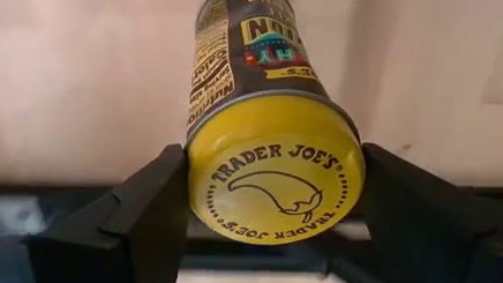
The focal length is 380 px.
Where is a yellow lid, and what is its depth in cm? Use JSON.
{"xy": [275, 150], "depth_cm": 8.5}
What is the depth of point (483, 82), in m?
0.237
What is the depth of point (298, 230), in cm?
9.8
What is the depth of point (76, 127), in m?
0.255
